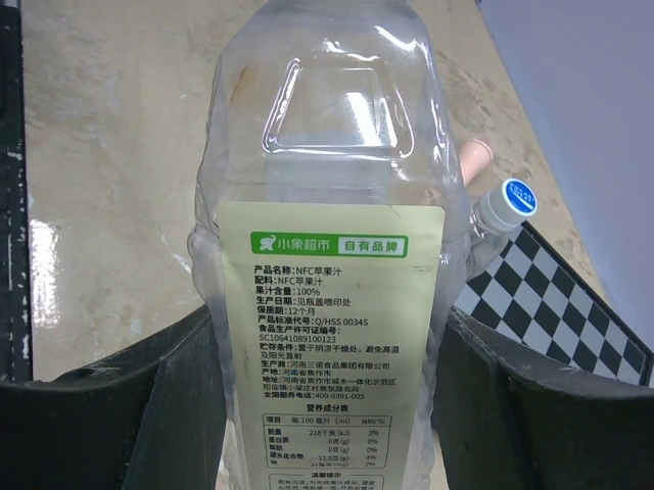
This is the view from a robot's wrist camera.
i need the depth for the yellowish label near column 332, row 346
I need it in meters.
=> about 0.105 m
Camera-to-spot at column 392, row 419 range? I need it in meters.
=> about 0.116 m
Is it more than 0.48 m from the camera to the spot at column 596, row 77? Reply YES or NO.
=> YES
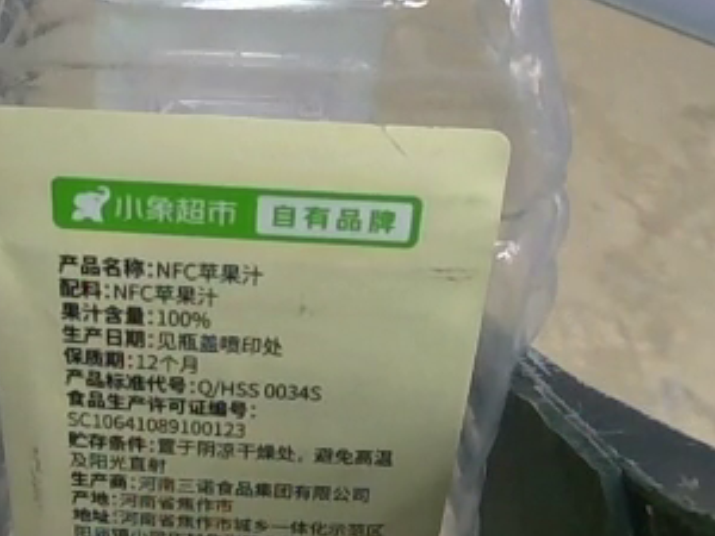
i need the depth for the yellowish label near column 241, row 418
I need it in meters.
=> about 0.099 m
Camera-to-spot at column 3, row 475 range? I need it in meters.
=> about 0.105 m
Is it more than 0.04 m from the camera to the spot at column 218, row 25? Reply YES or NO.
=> YES
